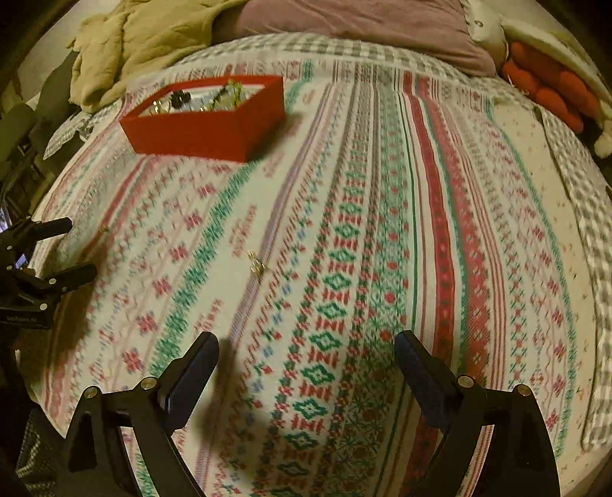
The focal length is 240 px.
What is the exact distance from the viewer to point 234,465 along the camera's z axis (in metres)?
0.09

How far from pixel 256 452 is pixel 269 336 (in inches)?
2.60

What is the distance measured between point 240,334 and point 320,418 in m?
0.06

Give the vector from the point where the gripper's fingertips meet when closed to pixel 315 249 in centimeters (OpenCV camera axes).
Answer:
(0.4, -4.9, 1.8)

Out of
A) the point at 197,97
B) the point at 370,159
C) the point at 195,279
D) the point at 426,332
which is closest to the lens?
the point at 426,332

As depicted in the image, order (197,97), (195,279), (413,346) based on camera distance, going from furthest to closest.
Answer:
(197,97)
(195,279)
(413,346)

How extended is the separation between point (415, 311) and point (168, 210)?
20.1 centimetres

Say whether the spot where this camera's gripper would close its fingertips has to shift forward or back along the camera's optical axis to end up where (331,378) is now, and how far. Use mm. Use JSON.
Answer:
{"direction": "back", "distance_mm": 18}

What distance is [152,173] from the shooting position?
19.5cm

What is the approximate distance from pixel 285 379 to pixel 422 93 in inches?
16.40

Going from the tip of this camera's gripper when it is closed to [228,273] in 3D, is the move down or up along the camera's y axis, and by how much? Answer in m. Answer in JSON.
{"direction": "up", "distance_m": 0.034}

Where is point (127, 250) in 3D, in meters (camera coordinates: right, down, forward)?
(-0.149, -0.016, 0.155)

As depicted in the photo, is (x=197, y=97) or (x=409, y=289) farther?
(x=197, y=97)

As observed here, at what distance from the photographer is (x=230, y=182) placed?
0.585ft

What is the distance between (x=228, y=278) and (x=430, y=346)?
12.8cm

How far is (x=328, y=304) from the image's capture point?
130 mm

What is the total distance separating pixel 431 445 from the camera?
0.09 metres

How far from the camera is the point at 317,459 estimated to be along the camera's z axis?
9.1 centimetres

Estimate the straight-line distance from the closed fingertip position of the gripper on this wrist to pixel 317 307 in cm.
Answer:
1.6

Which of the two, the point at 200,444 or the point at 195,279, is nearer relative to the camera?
the point at 200,444

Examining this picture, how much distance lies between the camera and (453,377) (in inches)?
2.67

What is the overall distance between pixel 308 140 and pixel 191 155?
0.393 ft

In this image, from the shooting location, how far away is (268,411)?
0.10 m

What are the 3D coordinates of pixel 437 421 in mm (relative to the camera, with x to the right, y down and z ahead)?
(45, 53, 60)

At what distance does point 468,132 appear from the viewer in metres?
0.21

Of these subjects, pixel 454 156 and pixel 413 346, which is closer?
pixel 413 346

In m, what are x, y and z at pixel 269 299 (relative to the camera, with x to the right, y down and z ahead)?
(-0.021, 0.018, 0.134)
